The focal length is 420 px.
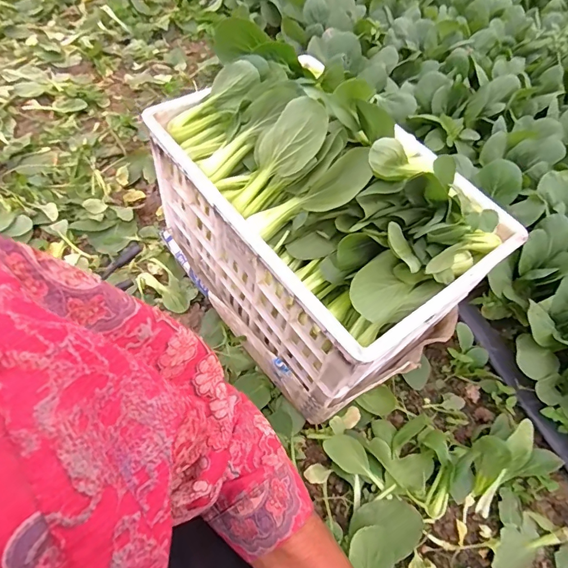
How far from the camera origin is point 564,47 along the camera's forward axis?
1181 millimetres

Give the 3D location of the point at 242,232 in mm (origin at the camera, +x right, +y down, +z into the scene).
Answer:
(-56, -69, 561)

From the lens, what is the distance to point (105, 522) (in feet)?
0.326

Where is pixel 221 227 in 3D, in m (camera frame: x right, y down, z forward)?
(-0.094, -0.086, 0.634)

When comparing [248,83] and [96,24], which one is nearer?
[248,83]

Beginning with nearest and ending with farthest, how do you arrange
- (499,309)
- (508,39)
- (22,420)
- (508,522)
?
1. (22,420)
2. (508,522)
3. (499,309)
4. (508,39)

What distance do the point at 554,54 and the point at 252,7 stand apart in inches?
37.49

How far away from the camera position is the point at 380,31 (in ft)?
3.714

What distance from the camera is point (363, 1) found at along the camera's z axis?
4.254 ft

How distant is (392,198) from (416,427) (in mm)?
387

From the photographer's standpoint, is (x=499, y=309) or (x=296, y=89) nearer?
(x=296, y=89)

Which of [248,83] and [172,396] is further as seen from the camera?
[248,83]

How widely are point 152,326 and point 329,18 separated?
4.094ft

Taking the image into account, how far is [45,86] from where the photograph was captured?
112.1cm

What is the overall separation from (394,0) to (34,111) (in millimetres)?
1083

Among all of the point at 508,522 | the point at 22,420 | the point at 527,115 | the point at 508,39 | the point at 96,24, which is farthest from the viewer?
the point at 96,24

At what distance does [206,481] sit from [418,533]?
0.557 metres

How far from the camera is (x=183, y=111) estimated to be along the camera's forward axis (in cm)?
64.3

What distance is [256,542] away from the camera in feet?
0.927

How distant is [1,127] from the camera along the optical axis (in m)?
1.013

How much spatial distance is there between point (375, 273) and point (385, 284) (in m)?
0.024

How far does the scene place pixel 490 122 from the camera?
3.173ft

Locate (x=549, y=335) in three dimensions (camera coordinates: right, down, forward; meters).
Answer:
(0.465, 0.091, 0.738)
